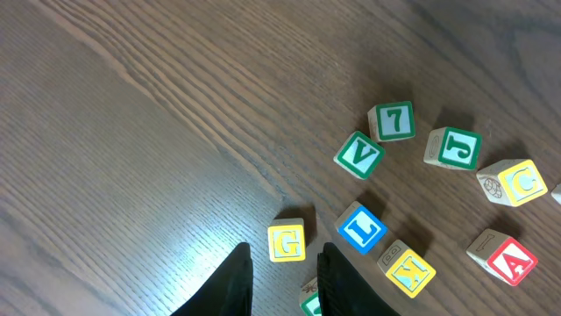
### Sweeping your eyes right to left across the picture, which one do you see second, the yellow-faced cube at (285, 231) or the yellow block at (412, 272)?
The yellow-faced cube

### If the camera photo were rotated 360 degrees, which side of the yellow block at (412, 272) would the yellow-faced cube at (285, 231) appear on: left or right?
Left

